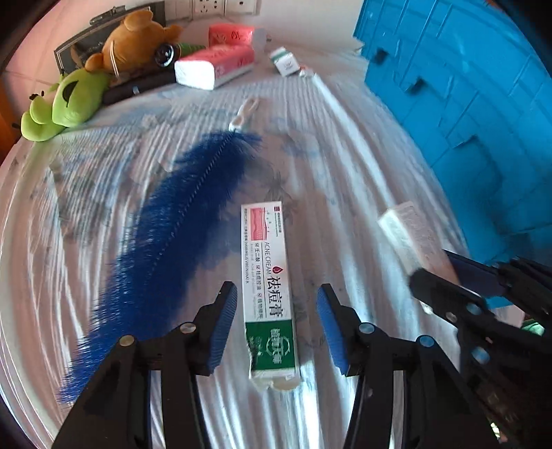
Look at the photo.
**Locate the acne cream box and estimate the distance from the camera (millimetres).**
<268, 287>, 137 mm

